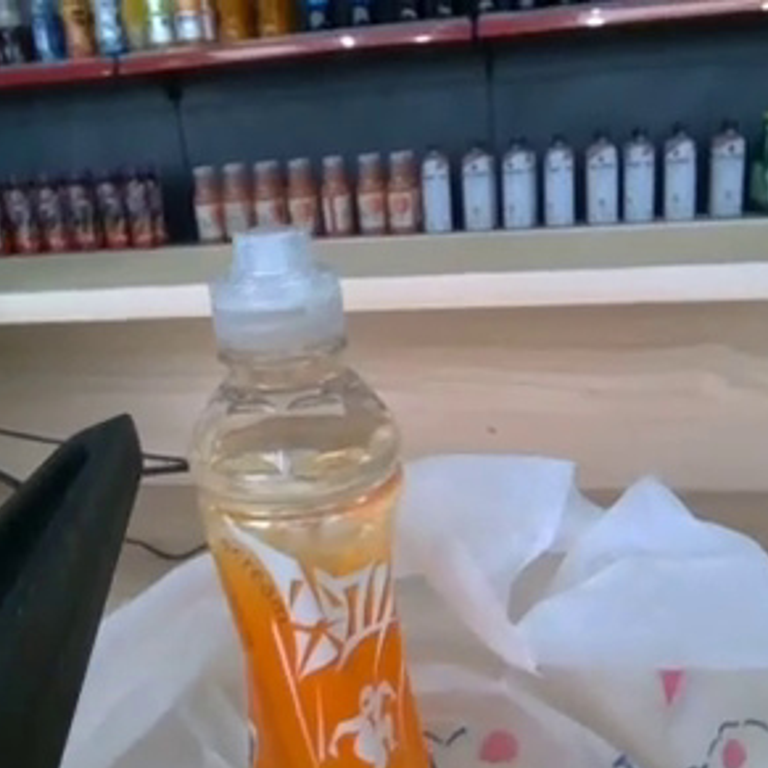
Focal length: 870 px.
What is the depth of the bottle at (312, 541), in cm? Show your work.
Actual size: about 5.0 cm
Opposite edges: (212, 551), (390, 534)
Size in pixels = sqrt((390 - 212)^2 + (551 - 534)^2) = 179 px
Depth = focal length * actual size / size in pixels = 870 * 5.0 / 179 = 24.3 cm
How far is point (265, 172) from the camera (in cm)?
173.3
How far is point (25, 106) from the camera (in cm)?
183.0
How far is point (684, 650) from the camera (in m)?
0.290
